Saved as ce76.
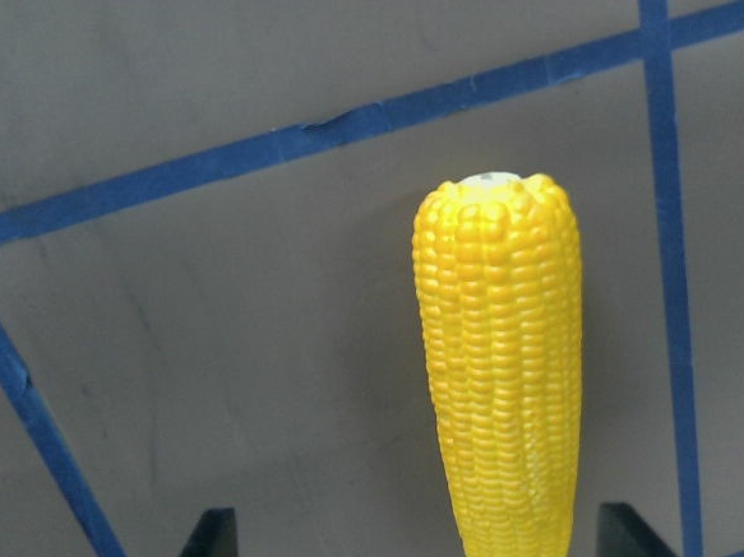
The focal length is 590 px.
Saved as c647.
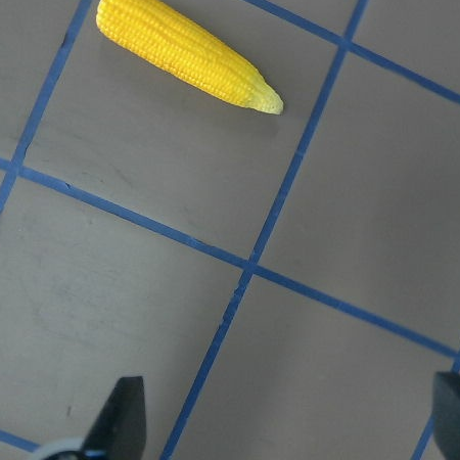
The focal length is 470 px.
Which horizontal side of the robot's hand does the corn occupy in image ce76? right
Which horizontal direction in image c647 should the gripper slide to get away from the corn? right
